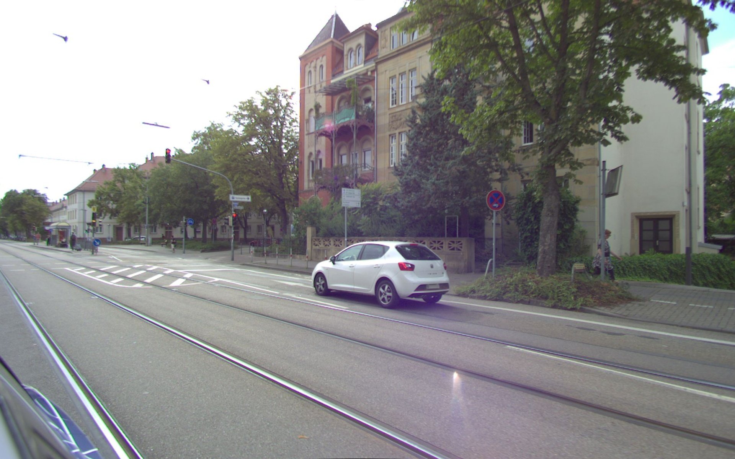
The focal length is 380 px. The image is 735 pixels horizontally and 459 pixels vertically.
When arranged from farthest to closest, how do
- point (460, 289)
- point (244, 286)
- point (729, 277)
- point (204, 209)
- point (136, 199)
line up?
point (136, 199)
point (204, 209)
point (729, 277)
point (244, 286)
point (460, 289)

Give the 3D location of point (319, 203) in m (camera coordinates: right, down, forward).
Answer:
(-2.83, -1.63, 25.85)

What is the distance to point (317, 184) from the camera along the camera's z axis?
28.9 m

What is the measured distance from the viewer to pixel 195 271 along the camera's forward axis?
56.5 feet

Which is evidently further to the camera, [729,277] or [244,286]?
[729,277]

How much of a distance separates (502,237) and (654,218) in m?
8.76

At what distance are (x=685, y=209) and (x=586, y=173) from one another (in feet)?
22.5

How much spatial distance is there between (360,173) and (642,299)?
2119 cm

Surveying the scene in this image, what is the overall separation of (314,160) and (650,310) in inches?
1057

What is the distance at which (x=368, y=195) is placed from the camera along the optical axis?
21.4 m

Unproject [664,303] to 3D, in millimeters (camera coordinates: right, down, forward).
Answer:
(6963, 1677, 8794)

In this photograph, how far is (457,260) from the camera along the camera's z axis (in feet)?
26.5

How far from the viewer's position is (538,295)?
9464 millimetres

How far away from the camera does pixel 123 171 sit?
242 ft

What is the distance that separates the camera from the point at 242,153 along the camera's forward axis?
32.1m

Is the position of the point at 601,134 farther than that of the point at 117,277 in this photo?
No

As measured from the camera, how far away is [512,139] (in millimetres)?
12395

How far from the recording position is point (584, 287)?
9.34m

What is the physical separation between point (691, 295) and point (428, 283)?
7.03 metres

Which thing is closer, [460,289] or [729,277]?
[460,289]

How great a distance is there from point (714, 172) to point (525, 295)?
27441 millimetres

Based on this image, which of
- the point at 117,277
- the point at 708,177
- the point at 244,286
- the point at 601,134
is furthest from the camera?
the point at 708,177

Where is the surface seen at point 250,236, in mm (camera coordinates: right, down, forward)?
(-21697, 1487, 74398)
